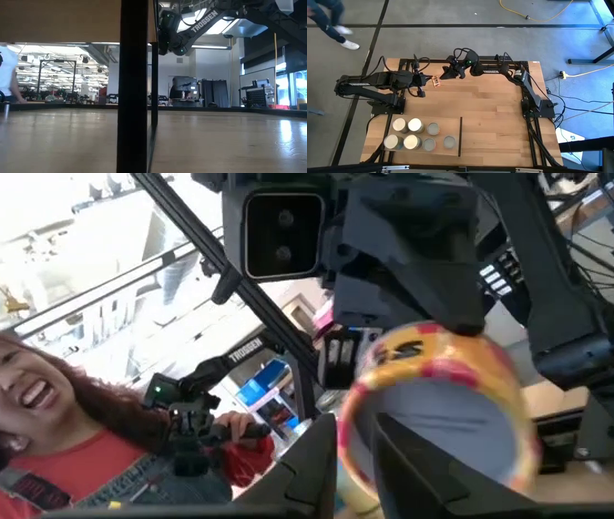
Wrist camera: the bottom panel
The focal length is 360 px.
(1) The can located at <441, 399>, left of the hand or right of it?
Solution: right
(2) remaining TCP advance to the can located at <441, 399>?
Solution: ~0.007 m
